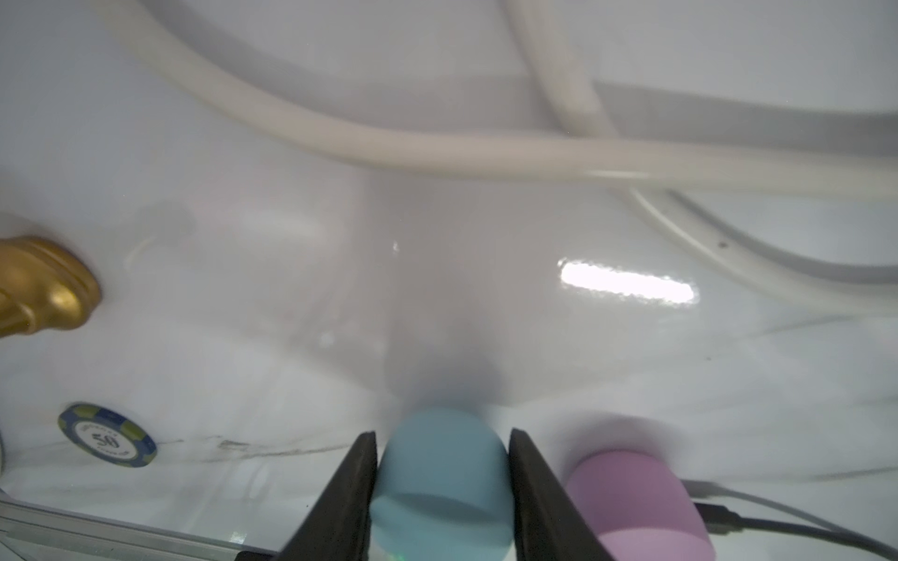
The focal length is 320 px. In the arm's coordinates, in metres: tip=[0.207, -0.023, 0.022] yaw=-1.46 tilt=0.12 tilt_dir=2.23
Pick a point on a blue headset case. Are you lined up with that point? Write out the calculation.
Blue headset case: pixel (440, 486)
Going straight down, the gripper lands at: (449, 407)
Error right in the picture ≈ 0.001 m
Error up in the picture ≈ 0.014 m, after correcting for the viewing angle (in raw pixels, the point is below the landing spot)
Picture right, in the arm's axes = (cos(yaw), sin(yaw)) = (cos(-1.46), sin(-1.46)) = (0.111, -0.994)
Picture up, in the arm's axes = (-sin(yaw), cos(yaw)) = (0.994, 0.111)
Move = error right × picture right + error up × picture up = 0.001 × (0.111, -0.994) + 0.014 × (0.994, 0.111) = (0.014, 0.001) m
Goal = tip + move = (0.207, -0.023) + (0.014, 0.001) = (0.221, -0.022) m
Distance to move = √(0.014² + 0.001²) = 0.014 m
Lined up (within 0.02 m)? 0.014 < 0.02, so yes
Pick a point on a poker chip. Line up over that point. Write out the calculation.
Poker chip: pixel (107, 434)
Going straight down, the gripper lands at: (449, 407)
Error right in the picture ≈ -0.155 m
Error up in the picture ≈ -0.037 m
Picture right, in the arm's axes = (cos(yaw), sin(yaw)) = (cos(-1.46), sin(-1.46)) = (0.111, -0.994)
Picture up, in the arm's axes = (-sin(yaw), cos(yaw)) = (0.994, 0.111)
Move = error right × picture right + error up × picture up = -0.155 × (0.111, -0.994) + (-0.037) × (0.994, 0.111) = (-0.054, 0.150) m
Goal = tip + move = (0.207, -0.023) + (-0.054, 0.150) = (0.153, 0.127) m
Distance to move = √((-0.054)² + 0.150²) = 0.159 m
Lined up to begin with (within 0.02 m)? 0.159 ≥ 0.02, so no
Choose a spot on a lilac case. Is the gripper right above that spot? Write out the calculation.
Lilac case: pixel (632, 504)
Going straight down, the gripper lands at: (449, 407)
Error right in the picture ≈ 0.056 m
Error up in the picture ≈ -0.010 m
Picture right, in the arm's axes = (cos(yaw), sin(yaw)) = (cos(-1.46), sin(-1.46)) = (0.111, -0.994)
Picture up, in the arm's axes = (-sin(yaw), cos(yaw)) = (0.994, 0.111)
Move = error right × picture right + error up × picture up = 0.056 × (0.111, -0.994) + (-0.010) × (0.994, 0.111) = (-0.004, -0.057) m
Goal = tip + move = (0.207, -0.023) + (-0.004, -0.057) = (0.203, -0.080) m
Distance to move = √((-0.004)² + (-0.057)²) = 0.057 m
Lined up (within 0.02 m)? 0.057 ≥ 0.02, so no
